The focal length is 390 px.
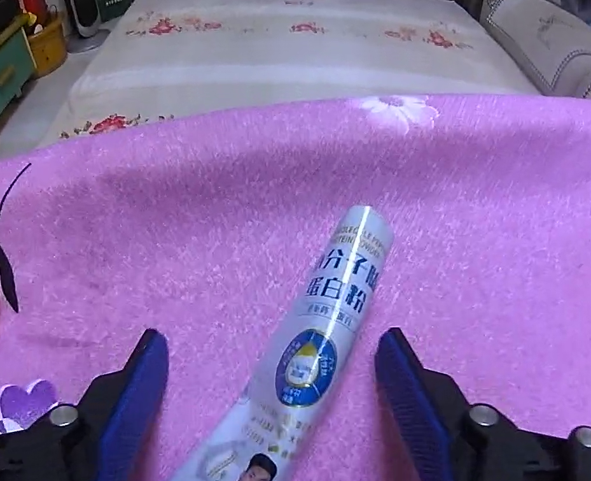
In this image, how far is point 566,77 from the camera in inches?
42.60

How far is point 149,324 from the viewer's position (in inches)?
4.46

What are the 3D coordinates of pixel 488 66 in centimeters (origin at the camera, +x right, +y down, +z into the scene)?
(79.2, -69.5, 133.1)

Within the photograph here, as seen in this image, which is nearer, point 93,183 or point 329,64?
point 93,183

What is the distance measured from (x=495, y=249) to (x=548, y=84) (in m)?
1.52

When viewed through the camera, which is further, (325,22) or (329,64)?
(325,22)

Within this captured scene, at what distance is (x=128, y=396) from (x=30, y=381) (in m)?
0.05

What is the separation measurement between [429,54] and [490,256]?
57.61 inches

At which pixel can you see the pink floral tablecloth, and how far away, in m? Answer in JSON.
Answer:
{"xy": [493, 268], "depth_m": 0.137}

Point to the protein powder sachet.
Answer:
(271, 415)

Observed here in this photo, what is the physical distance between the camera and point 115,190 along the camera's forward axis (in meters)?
0.12

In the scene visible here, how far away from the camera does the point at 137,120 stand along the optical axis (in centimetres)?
101.2

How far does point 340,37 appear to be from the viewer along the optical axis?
1.36 metres

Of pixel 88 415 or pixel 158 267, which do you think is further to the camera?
pixel 158 267

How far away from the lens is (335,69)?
119.6 centimetres

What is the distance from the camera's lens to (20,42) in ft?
4.02

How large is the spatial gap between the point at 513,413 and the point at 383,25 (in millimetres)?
1703

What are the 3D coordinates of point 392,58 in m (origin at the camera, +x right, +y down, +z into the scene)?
(0.359, -0.655, 1.280)

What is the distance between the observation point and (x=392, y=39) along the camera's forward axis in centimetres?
137.9
